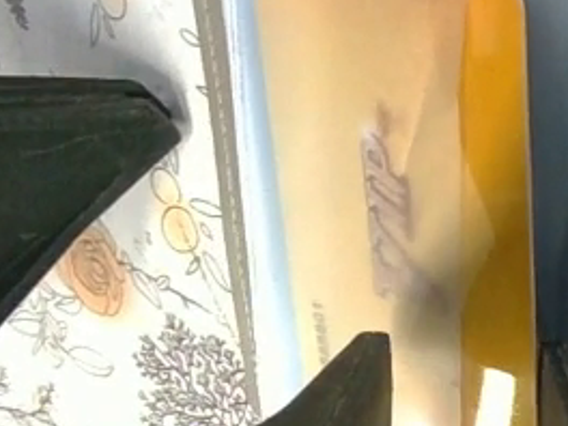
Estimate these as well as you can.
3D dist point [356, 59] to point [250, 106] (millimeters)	33
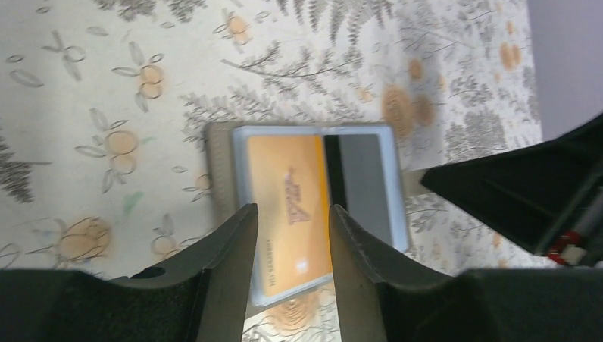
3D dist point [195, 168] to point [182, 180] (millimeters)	9
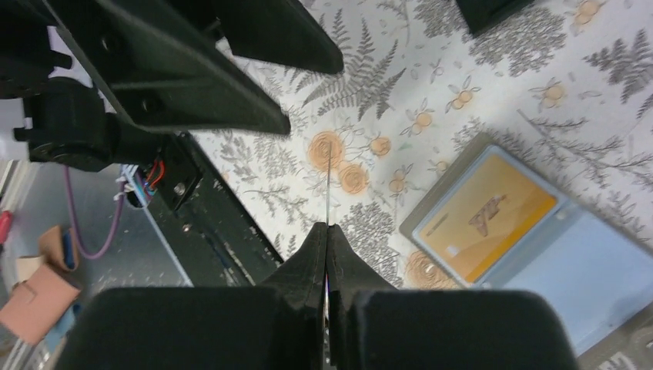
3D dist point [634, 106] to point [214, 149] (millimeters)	390
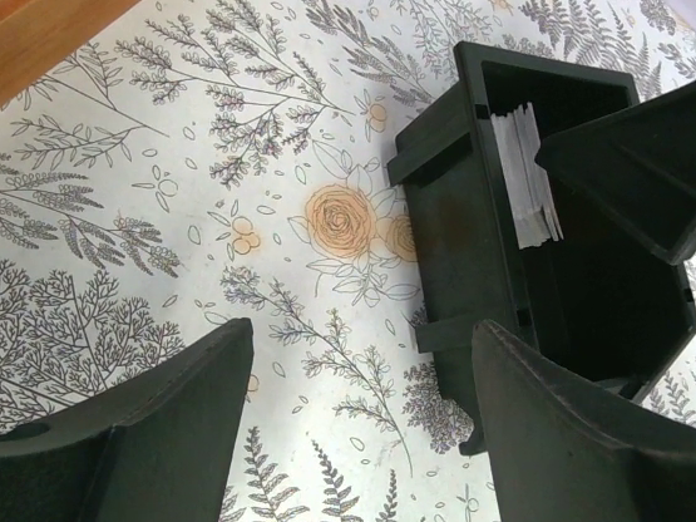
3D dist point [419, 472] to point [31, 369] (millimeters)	176
